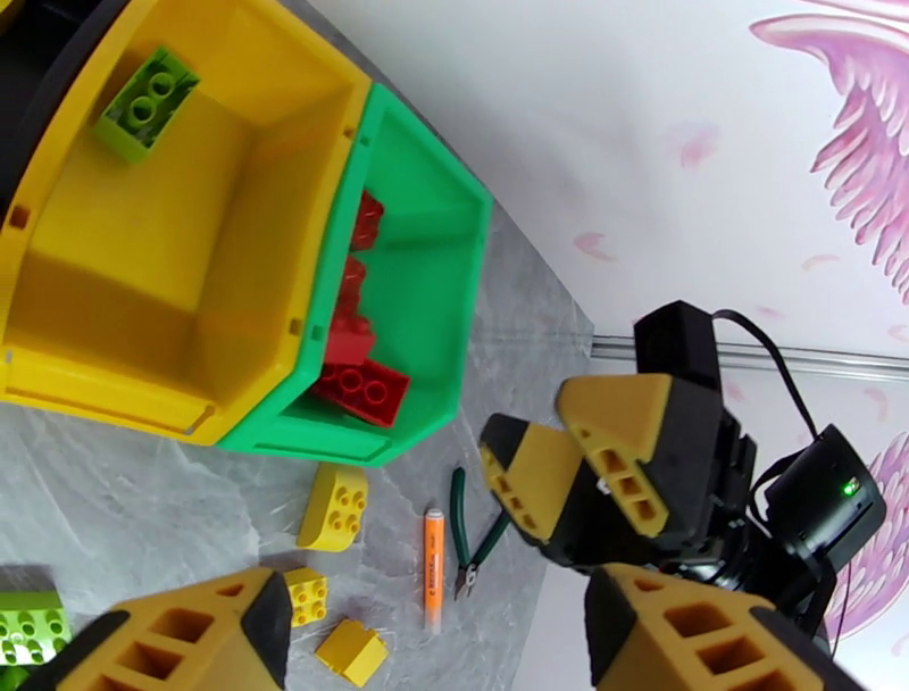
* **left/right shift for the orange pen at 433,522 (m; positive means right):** -0.008
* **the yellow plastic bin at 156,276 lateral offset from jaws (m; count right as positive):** -0.136
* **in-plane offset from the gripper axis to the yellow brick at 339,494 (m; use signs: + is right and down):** -0.064, 0.120
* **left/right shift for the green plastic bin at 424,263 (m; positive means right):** -0.012
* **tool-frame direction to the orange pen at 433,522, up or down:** down
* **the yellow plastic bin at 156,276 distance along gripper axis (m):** 0.131
